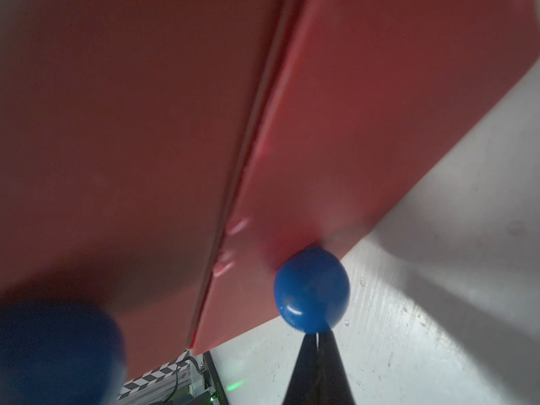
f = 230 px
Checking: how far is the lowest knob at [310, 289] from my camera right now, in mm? 80 millimeters
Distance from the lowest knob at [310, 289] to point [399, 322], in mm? 53 millimeters
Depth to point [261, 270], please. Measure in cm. 8.9 centimeters
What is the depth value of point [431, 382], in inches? 3.4 inches
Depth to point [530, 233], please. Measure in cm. 5.6 centimeters
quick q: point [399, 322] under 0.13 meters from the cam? yes
